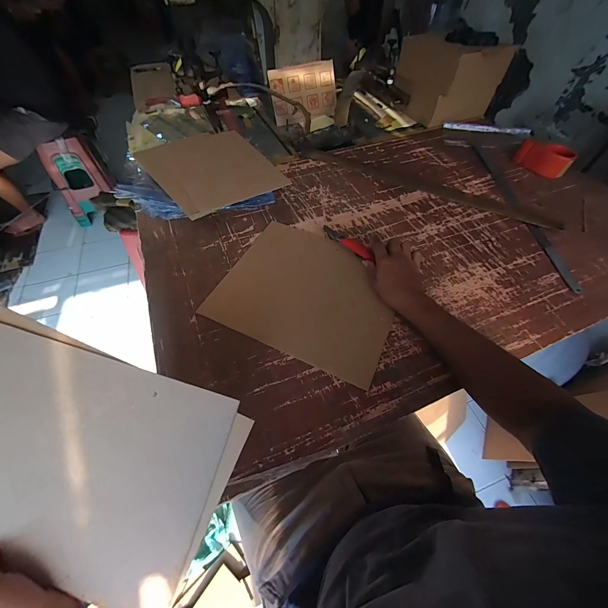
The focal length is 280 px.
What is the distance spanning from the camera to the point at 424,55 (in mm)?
964

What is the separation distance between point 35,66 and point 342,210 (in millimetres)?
2101

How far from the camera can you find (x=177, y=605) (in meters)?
0.927

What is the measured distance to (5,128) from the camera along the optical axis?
169.1cm

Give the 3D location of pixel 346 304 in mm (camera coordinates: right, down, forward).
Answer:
(85, 2, 566)

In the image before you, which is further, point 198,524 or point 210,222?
point 210,222

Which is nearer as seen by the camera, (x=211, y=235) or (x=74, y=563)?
(x=74, y=563)

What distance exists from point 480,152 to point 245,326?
971mm

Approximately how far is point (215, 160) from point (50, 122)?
1.813 meters

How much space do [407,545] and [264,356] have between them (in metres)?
0.313

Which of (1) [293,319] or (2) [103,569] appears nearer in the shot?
(2) [103,569]

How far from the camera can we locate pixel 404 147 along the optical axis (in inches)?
37.31

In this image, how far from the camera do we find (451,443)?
125.5 cm

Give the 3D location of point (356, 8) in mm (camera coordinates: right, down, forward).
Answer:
(290, -1621, 1546)

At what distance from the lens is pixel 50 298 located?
1789 mm

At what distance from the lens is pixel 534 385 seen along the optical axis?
1.287 feet

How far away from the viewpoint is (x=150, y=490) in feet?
1.044

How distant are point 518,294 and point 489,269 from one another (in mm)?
75

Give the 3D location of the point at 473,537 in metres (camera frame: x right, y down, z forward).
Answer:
(0.170, 0.234, 0.283)

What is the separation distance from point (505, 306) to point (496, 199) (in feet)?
1.165

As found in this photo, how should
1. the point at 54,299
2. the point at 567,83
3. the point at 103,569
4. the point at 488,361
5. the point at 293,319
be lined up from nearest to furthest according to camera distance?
the point at 103,569 → the point at 488,361 → the point at 293,319 → the point at 567,83 → the point at 54,299

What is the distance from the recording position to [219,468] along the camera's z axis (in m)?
0.325

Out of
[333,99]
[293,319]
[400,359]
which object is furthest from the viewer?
[333,99]
